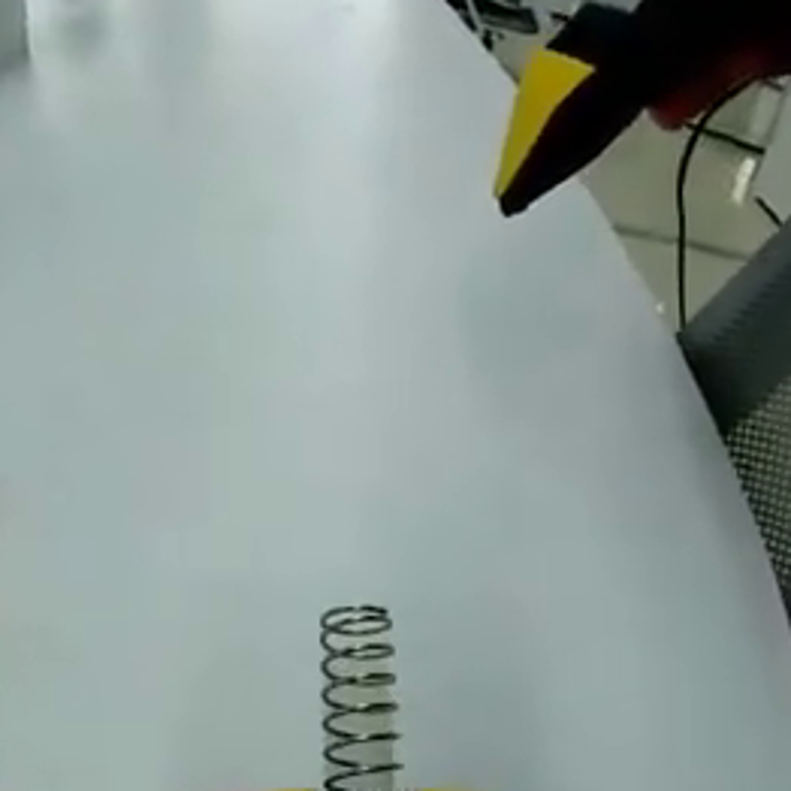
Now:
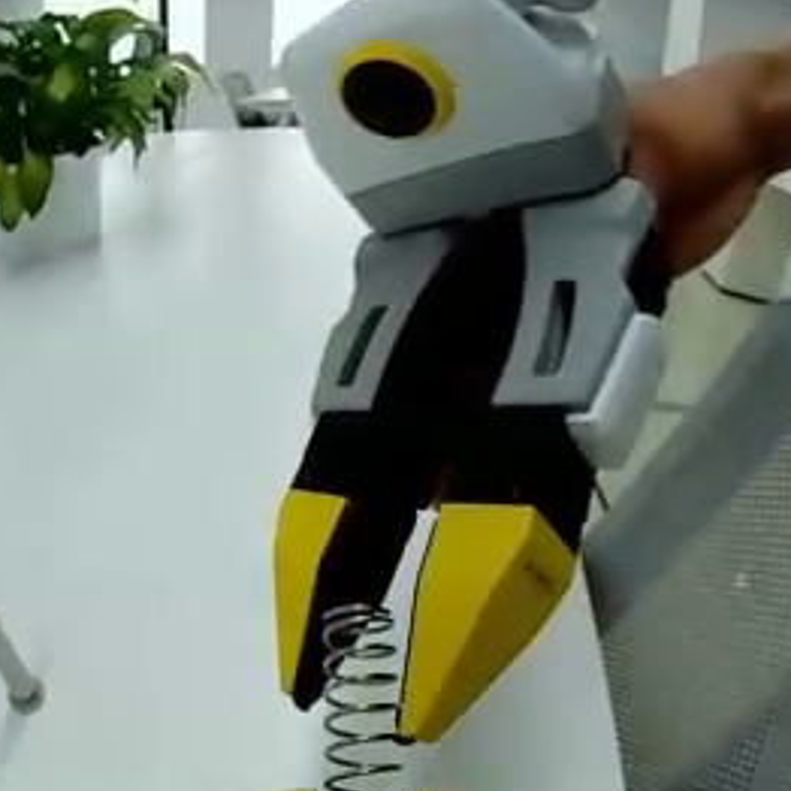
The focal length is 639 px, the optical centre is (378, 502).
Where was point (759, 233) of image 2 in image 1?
hidden
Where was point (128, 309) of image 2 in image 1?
[63, 109]
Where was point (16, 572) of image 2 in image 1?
out of view
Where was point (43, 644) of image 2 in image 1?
out of view
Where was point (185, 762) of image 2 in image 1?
[209, 674]
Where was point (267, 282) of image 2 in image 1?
[228, 69]
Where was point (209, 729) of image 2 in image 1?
[238, 616]
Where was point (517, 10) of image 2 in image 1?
moved
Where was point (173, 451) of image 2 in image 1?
[134, 241]
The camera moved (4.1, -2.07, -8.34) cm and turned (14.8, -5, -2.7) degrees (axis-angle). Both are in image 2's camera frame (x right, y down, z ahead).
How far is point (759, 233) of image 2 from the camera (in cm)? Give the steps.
Match in image 1: hidden, so can't triangulate
Depth by eye ≈ 302.6 cm
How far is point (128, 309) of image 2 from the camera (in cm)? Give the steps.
Match in image 1: (63, 109)
Lens distortion: too large to triangulate
Depth by eye ≈ 53.5 cm
